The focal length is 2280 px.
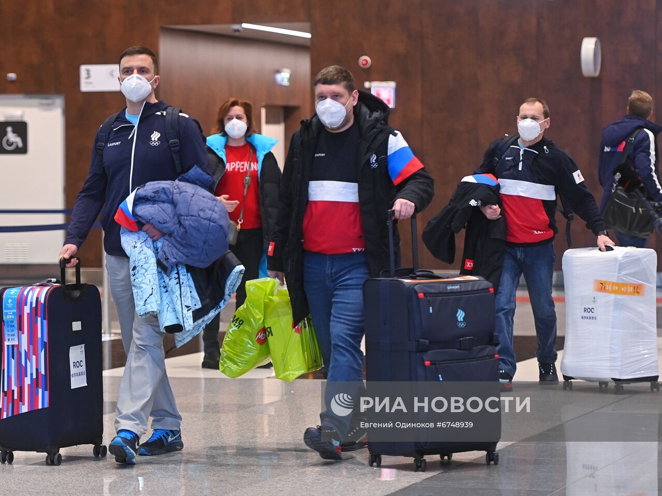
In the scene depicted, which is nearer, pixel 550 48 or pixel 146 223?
pixel 146 223

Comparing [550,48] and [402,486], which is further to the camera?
[550,48]

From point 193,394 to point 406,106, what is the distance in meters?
16.7

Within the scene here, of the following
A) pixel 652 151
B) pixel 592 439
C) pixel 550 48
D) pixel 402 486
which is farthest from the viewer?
pixel 550 48

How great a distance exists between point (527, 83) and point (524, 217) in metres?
15.7

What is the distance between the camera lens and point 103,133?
1018 cm

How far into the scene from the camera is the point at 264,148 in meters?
15.6

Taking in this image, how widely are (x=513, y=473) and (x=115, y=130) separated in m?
2.51

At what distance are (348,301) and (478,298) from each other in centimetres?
74

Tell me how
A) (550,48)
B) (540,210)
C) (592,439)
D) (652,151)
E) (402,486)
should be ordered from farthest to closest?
1. (550,48)
2. (652,151)
3. (540,210)
4. (592,439)
5. (402,486)

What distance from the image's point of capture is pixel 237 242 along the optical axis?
1537 centimetres

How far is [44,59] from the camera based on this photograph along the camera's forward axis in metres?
32.1

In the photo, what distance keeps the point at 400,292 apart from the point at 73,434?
174cm

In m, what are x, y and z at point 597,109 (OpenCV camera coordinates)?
(3.29, -1.72, 28.22)

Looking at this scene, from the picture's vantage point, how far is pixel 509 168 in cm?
1342

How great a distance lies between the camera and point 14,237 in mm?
32450

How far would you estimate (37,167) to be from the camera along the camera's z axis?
32.4 m

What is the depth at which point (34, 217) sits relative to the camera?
33.3 metres

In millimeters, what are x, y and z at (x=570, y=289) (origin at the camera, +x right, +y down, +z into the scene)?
(1403, 241, 13389)

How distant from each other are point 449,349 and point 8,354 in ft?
6.55

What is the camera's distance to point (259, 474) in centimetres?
916

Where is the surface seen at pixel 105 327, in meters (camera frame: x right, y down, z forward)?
(-2.00, 0.70, 20.24)
